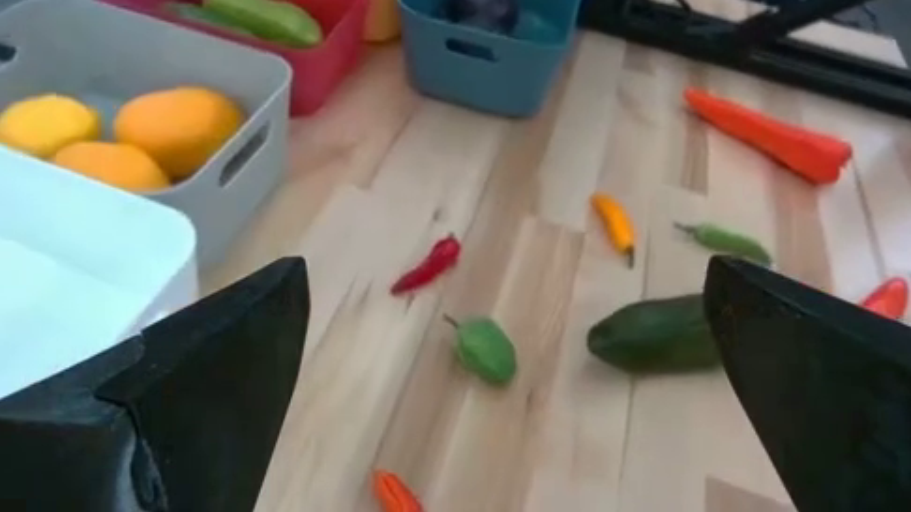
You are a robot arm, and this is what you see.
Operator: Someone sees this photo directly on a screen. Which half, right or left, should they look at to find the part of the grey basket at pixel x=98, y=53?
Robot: left
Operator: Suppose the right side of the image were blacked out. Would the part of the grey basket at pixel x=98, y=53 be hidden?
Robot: no
